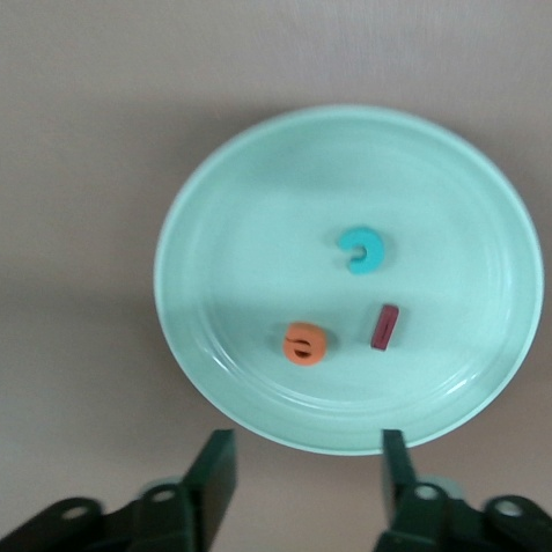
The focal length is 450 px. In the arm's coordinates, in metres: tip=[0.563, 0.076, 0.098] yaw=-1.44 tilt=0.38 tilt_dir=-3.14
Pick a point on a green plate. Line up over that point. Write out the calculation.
Green plate: pixel (251, 263)
Going straight down, the gripper lands at: (326, 311)
Error right in the image ≈ -0.040 m
Error up in the image ≈ 0.029 m
Image right, in the arm's axes = (cos(yaw), sin(yaw)) = (cos(-1.44), sin(-1.44)) = (0.130, -0.991)
Image up, in the arm's axes = (-sin(yaw), cos(yaw)) = (0.991, 0.130)
Move = error right × image right + error up × image up = -0.040 × (0.130, -0.991) + 0.029 × (0.991, 0.130) = (0.024, 0.043) m
New position = tip + move = (0.563, 0.076) + (0.024, 0.043) = (0.587, 0.119) m
Distance to move = √(0.024² + 0.043²) = 0.049 m
Lined up before the move (within 0.02 m)? 0.049 ≥ 0.02, so no
